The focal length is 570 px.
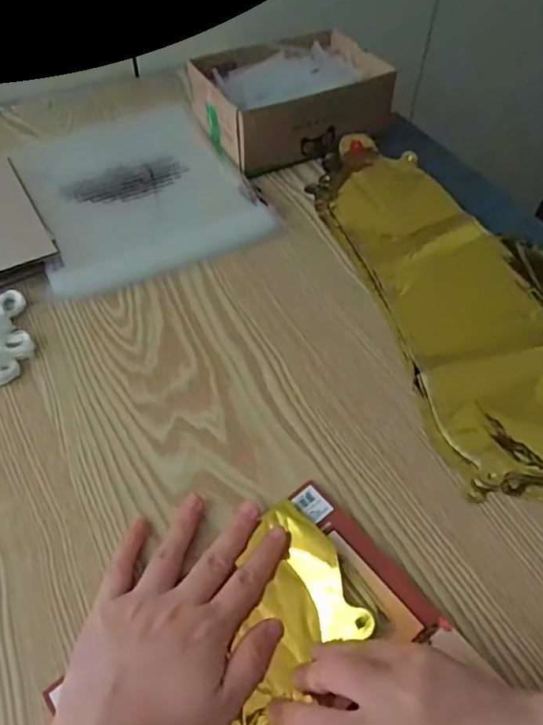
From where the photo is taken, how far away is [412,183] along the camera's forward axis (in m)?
0.566

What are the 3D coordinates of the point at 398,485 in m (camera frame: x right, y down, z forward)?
(0.085, 0.082, 0.378)

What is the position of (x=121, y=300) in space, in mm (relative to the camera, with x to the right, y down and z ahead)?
(-127, -52, 479)

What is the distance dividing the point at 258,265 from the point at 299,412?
161 mm

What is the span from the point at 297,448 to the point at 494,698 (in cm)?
18.4

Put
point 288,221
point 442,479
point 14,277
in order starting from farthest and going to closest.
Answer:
1. point 288,221
2. point 14,277
3. point 442,479

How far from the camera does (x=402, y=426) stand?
1.331 ft

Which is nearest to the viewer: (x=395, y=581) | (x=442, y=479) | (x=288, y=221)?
(x=395, y=581)

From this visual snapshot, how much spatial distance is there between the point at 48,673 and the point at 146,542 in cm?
8.4

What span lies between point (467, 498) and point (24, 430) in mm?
307

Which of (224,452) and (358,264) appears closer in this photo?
(224,452)

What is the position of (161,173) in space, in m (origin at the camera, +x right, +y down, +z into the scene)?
(-0.114, -0.195, 0.586)

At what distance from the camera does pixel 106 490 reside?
0.371 metres

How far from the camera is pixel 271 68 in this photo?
24.77 inches

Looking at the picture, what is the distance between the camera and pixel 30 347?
43.7cm

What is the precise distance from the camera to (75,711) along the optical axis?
25.8cm

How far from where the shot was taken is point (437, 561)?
1.135ft

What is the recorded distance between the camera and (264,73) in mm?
627

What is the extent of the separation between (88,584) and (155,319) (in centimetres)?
21.3

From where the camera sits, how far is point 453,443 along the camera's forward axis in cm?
39.6

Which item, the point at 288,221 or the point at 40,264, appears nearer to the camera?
the point at 40,264

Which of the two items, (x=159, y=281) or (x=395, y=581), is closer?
(x=395, y=581)

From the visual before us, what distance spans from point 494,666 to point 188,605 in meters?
0.171
